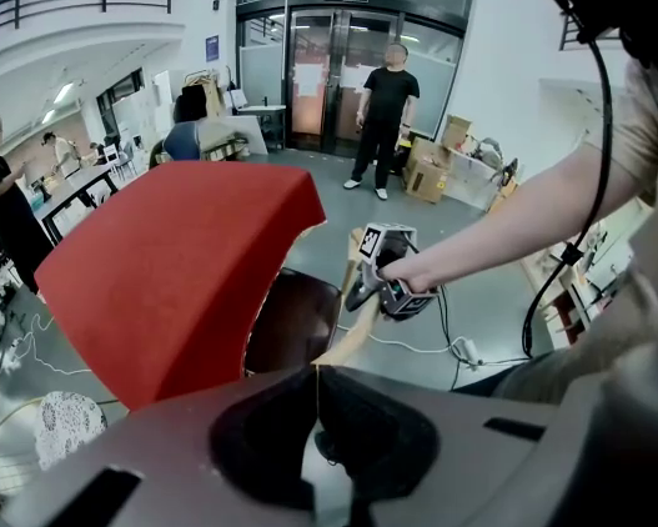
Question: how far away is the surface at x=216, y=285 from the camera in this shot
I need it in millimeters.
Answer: about 256 mm

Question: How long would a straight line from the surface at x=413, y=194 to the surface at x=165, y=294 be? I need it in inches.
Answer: about 106.4 in

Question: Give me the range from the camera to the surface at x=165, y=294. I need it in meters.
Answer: about 0.230 m

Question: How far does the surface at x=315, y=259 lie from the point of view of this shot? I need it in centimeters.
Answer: about 138.4 cm

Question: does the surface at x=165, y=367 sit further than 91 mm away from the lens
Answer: yes

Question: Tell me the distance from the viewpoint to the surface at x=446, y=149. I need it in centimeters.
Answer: about 210.9 cm

